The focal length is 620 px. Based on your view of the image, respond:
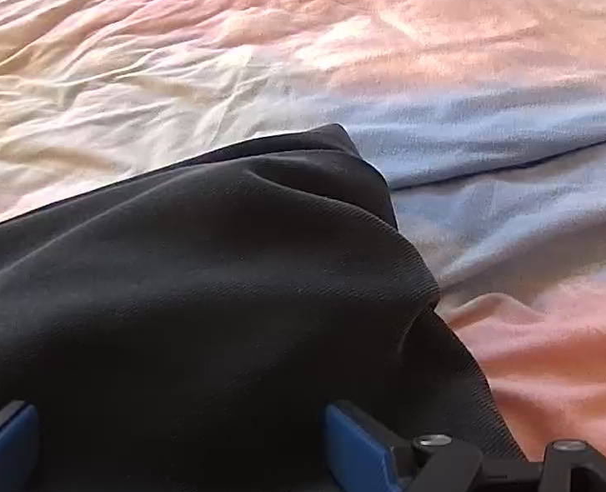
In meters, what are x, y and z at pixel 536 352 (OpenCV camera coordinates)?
(0.087, 0.038, 0.217)

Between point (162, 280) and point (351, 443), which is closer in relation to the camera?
point (351, 443)

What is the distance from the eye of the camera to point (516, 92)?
36.1 cm

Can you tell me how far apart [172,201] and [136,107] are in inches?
10.12

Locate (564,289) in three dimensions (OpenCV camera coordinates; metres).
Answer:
(0.109, 0.017, 0.241)

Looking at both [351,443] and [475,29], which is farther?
[475,29]

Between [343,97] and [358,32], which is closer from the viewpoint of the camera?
[343,97]

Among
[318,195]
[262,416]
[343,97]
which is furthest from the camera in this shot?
[343,97]

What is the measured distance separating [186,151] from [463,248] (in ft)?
0.584

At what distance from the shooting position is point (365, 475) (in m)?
0.109

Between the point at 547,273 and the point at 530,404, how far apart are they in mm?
69

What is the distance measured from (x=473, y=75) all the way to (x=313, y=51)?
122 mm

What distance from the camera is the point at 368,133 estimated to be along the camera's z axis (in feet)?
1.108

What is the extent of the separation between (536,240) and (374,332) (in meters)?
0.129

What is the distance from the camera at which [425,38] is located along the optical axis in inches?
17.19

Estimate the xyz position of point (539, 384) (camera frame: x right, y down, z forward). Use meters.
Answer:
(0.086, 0.047, 0.207)

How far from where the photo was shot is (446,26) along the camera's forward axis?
0.449 metres

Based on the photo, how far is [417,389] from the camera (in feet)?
0.538

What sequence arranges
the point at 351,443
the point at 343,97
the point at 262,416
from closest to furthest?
the point at 351,443 < the point at 262,416 < the point at 343,97

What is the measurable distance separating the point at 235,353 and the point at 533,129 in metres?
0.239

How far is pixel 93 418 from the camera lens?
142mm

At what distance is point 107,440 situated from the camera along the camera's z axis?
14.1 cm

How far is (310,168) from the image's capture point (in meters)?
0.201
